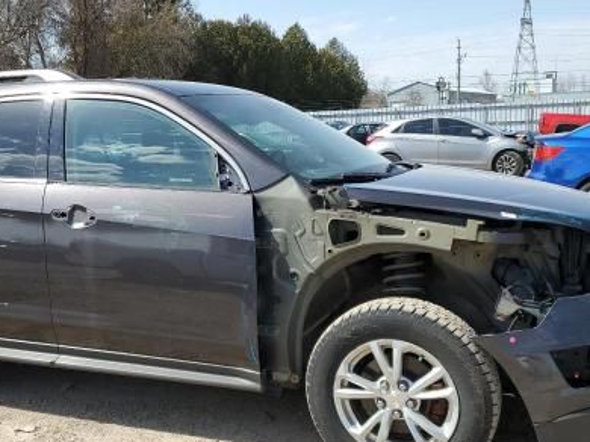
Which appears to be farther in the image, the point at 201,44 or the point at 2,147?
the point at 201,44

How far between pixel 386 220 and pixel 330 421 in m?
0.91

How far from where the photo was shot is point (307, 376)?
3.43 metres

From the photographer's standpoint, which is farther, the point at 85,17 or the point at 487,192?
the point at 85,17

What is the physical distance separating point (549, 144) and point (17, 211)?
303 inches

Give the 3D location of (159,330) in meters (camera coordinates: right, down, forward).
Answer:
(-0.65, 0.52, 3.65)

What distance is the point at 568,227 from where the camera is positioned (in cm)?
332

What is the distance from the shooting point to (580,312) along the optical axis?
317cm

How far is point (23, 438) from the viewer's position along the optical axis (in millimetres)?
3863

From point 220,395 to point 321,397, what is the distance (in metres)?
1.16

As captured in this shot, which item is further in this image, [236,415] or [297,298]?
[236,415]

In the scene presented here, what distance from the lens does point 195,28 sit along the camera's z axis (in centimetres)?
5367

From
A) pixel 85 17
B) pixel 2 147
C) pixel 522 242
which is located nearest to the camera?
pixel 522 242

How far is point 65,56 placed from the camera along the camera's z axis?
1733 inches

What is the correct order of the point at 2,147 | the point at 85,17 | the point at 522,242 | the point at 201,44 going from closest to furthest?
the point at 522,242
the point at 2,147
the point at 85,17
the point at 201,44

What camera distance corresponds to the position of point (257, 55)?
194ft

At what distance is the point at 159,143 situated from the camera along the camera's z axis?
3.75 m

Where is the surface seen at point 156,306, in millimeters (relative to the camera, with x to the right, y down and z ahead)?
(-656, 405, 3631)

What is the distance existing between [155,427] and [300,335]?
1.06 meters

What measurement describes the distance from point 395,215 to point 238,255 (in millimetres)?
708

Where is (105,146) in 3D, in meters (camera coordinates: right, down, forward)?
(-0.95, -0.37, 3.85)

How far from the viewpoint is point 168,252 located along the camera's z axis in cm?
357

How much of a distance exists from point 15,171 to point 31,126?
0.25 meters
